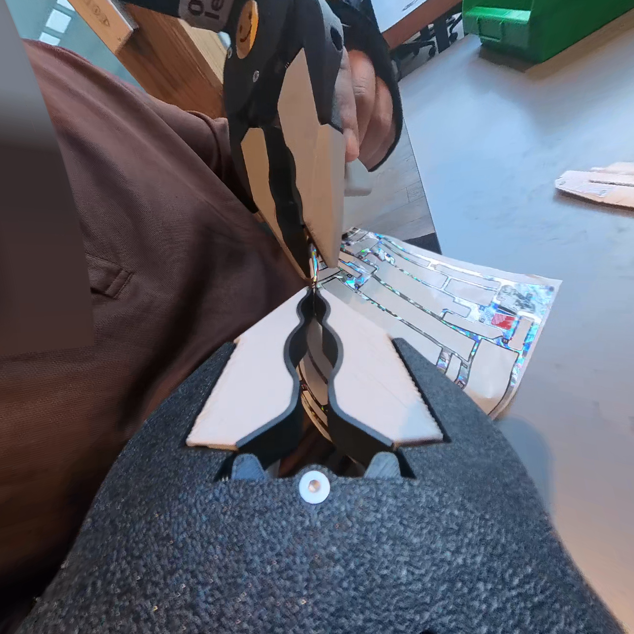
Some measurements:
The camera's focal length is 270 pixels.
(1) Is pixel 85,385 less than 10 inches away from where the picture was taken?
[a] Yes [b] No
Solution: a
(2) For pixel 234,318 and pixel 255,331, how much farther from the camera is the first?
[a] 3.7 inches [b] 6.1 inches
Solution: b
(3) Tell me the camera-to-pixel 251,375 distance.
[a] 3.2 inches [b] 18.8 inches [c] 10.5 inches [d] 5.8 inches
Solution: a
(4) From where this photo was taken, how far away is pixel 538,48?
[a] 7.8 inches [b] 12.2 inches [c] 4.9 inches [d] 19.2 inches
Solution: b
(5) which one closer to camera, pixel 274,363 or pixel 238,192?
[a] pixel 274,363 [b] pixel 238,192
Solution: a
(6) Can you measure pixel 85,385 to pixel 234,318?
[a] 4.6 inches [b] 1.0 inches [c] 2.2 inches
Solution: a
